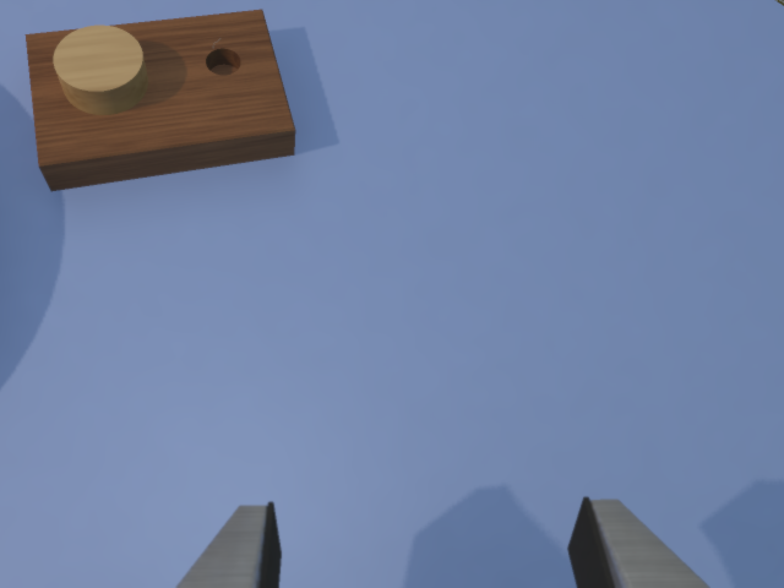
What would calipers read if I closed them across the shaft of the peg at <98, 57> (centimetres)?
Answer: 2 centimeters.
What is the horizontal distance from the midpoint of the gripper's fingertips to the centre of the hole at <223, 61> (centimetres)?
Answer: 13 centimeters.
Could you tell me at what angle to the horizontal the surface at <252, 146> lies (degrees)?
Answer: 90 degrees.
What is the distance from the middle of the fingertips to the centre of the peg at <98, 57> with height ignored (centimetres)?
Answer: 13 centimeters.
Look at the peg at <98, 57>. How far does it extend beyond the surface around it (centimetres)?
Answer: 1 centimeter.
